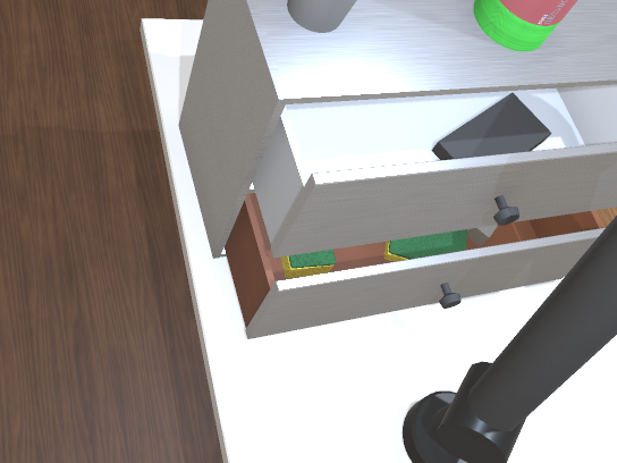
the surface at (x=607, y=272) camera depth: 0.528 m
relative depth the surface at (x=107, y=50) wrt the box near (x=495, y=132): 0.913 m
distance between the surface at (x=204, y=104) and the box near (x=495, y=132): 0.358 m
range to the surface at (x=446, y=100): 0.939 m
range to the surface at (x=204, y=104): 0.877 m
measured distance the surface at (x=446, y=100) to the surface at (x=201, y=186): 0.333 m
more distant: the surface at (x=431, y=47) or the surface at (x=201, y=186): the surface at (x=201, y=186)
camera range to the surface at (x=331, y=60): 0.695 m
